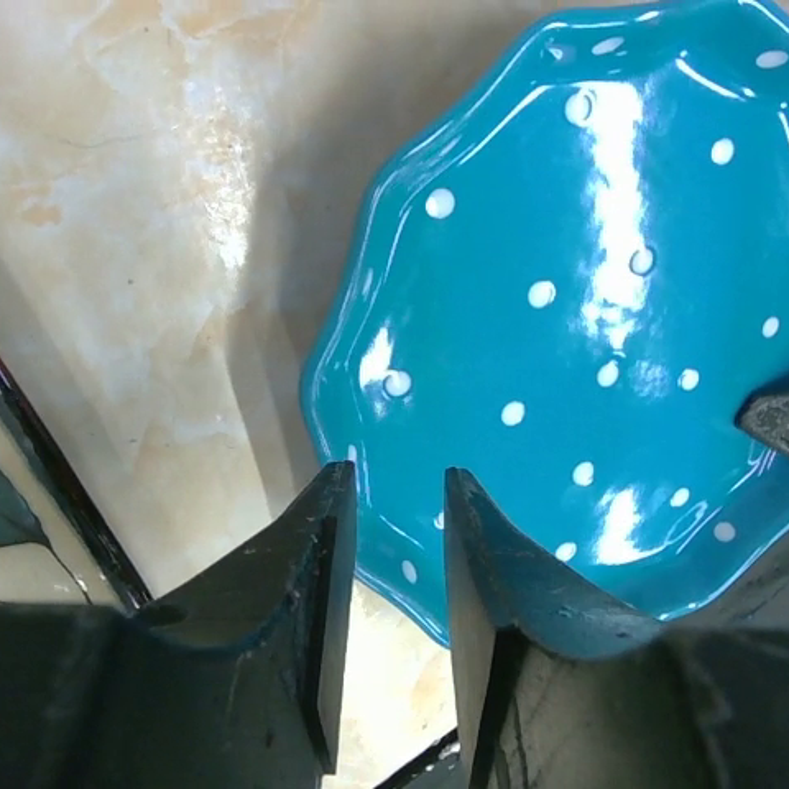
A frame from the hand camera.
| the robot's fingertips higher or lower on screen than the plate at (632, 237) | lower |
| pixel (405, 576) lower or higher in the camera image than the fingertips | lower |
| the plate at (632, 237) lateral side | right |
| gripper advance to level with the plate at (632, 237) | 8.4 cm |
